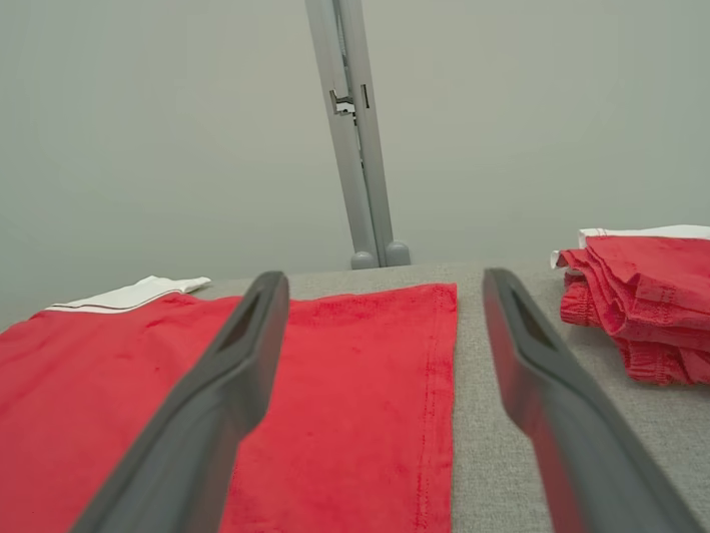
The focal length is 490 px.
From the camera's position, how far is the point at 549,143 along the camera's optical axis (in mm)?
702

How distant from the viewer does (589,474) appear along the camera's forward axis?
65mm

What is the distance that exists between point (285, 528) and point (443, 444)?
88mm

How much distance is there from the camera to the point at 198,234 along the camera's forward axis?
81.7 cm

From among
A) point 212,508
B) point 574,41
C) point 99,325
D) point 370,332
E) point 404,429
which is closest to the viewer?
point 212,508

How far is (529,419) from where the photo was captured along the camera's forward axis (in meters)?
0.081

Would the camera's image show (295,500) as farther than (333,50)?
No

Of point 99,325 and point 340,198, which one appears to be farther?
point 340,198

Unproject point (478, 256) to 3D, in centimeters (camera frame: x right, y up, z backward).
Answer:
(20.1, 1.5, -80.1)

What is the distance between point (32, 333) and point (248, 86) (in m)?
0.430

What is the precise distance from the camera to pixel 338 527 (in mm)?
230

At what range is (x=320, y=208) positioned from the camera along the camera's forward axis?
0.775 m

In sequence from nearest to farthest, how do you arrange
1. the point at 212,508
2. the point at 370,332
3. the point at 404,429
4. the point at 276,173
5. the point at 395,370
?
the point at 212,508 < the point at 404,429 < the point at 395,370 < the point at 370,332 < the point at 276,173

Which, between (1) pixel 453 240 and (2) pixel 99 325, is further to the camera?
(1) pixel 453 240

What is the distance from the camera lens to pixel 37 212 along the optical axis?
0.829 metres

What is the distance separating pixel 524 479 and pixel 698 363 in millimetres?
116

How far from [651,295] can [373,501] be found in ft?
0.574

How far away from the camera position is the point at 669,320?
249 mm

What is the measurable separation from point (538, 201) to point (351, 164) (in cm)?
29.1

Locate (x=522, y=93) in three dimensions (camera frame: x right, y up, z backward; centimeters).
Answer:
(23.4, 24.2, -67.4)

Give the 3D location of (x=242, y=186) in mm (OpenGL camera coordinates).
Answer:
(-176, 124, -770)

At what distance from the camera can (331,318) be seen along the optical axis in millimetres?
378

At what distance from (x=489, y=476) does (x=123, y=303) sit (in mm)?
384
